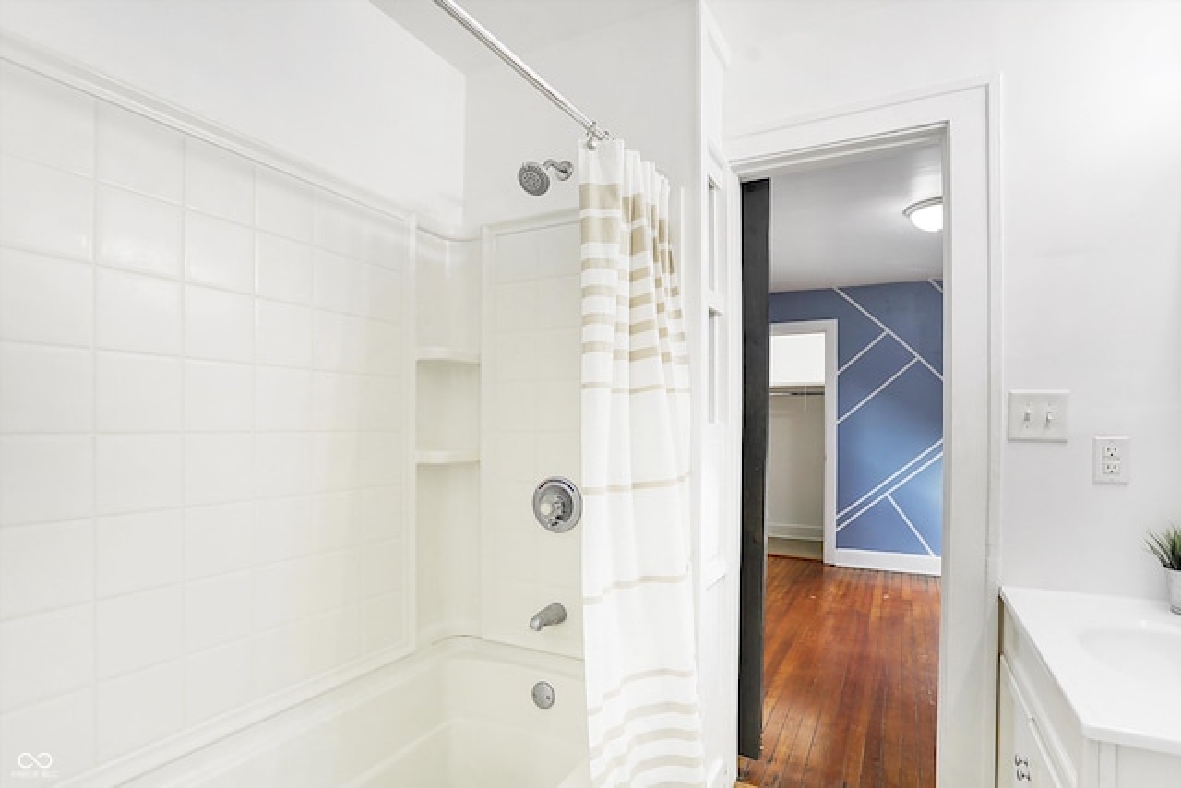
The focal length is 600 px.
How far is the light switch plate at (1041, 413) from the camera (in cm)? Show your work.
Opposite edges: (1007, 416), (1068, 416)
Physical span: about 15.9 cm
Span in pixels = 1068 - 1007 = 61 px
Distance = focal length * physical span / span in pixels = 600 * 15.9 / 61 = 156.4 cm
